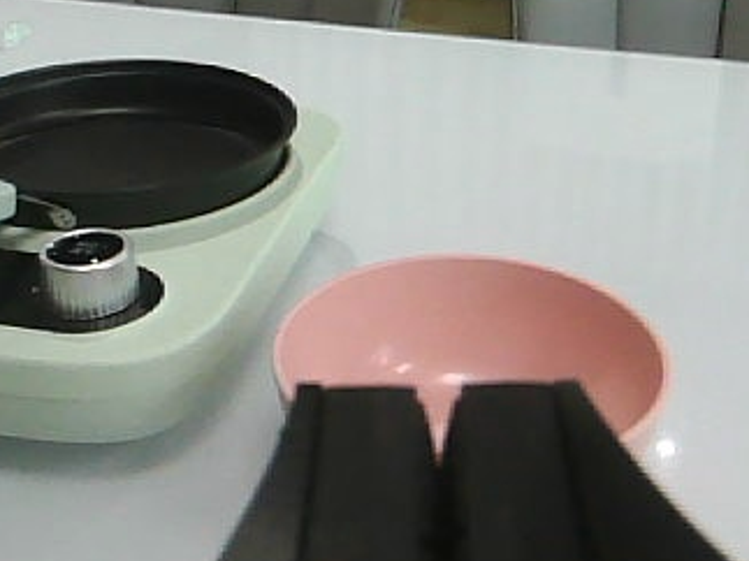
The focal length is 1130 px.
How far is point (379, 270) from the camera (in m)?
0.431
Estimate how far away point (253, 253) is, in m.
0.441
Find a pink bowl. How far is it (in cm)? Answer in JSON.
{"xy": [437, 325], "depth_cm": 43.6}
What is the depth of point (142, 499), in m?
0.395
